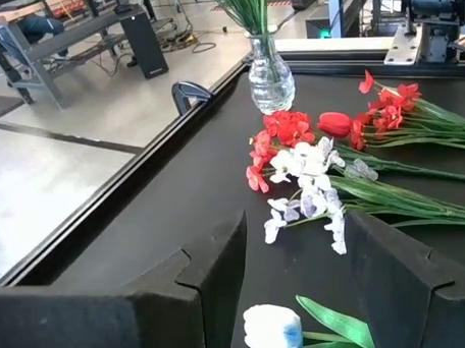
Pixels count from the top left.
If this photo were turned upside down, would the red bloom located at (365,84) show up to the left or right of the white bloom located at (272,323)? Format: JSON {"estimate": "left"}
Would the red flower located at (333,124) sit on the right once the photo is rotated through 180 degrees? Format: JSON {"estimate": "no"}
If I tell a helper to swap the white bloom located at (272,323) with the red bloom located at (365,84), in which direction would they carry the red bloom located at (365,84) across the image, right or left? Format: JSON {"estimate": "left"}
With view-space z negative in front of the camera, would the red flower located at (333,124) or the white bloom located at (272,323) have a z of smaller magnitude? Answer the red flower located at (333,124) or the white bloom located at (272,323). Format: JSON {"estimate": "the white bloom"}
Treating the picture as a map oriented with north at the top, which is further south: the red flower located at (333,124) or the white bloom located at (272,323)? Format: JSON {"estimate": "the white bloom"}
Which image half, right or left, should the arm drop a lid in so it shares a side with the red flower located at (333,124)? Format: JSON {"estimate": "right"}
